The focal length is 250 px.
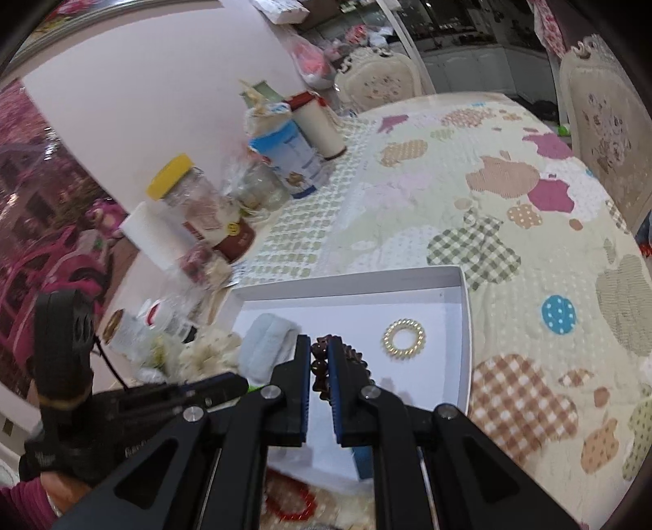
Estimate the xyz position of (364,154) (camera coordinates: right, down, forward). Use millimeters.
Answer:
(117, -291, 523)

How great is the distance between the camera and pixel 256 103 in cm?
37.1

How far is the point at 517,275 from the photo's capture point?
7.65 inches

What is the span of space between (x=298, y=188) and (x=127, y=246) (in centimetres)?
41.1

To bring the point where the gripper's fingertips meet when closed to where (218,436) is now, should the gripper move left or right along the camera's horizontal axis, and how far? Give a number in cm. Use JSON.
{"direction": "left", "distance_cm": 3.0}

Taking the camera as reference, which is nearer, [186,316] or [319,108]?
[186,316]

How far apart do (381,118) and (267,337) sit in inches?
27.60

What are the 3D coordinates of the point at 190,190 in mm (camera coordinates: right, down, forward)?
(-245, -174, 427)

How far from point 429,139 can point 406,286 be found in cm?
38.1

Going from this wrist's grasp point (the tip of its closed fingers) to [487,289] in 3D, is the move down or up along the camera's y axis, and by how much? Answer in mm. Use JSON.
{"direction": "up", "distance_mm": 26}

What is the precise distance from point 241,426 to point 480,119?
2.126 ft

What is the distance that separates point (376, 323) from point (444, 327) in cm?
7.3

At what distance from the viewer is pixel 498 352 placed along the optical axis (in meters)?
0.169

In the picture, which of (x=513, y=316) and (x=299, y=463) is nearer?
(x=513, y=316)

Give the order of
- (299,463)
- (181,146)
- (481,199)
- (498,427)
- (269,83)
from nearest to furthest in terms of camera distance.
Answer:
(498,427)
(299,463)
(481,199)
(181,146)
(269,83)

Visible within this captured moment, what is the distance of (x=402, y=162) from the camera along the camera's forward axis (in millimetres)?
422

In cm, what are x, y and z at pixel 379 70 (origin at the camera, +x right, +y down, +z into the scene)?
(34.9, -112.1, 95.8)

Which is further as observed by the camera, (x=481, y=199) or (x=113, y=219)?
(x=113, y=219)

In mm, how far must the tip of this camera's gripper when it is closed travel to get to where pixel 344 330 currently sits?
150

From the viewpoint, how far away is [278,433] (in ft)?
0.211

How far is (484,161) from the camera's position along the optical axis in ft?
1.008

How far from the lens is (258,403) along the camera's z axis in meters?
0.071

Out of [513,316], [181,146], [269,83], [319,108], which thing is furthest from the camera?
[269,83]

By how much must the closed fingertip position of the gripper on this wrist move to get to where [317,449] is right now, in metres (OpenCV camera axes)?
(0.002, 0.128, 0.071)

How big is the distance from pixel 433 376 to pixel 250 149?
65.8 centimetres

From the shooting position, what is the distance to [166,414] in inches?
4.31

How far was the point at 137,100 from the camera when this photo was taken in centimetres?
40.6
